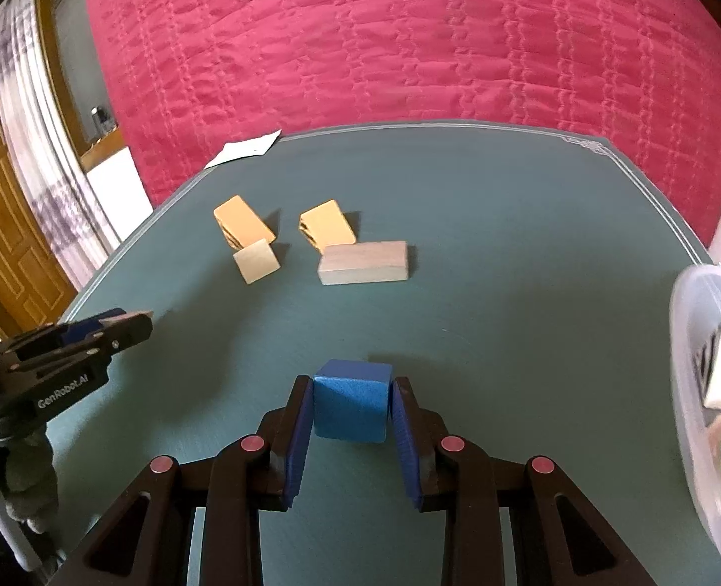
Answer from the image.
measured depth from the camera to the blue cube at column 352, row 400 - 5 inches
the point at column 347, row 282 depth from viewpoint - 8 inches
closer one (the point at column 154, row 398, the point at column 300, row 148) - The point at column 154, row 398
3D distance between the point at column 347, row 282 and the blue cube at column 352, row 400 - 4 inches
